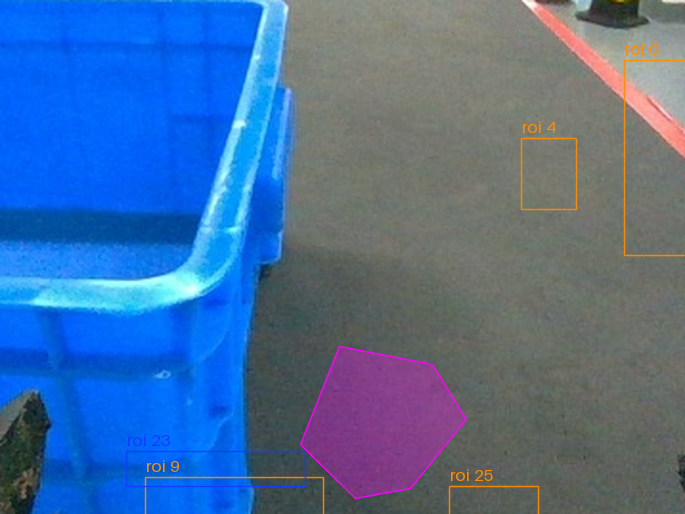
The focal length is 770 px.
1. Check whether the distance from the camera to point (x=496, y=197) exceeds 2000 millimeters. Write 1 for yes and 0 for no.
0
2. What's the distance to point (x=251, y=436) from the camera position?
Around 389 millimeters.
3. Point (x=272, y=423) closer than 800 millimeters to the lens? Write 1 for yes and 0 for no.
1
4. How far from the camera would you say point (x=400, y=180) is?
Around 665 millimeters.
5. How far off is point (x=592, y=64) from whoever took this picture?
Around 962 millimeters.
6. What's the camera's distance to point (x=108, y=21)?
Around 469 millimeters.
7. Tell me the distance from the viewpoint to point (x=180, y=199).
Around 539 millimeters.
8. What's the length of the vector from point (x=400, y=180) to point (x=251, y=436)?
Around 332 millimeters.
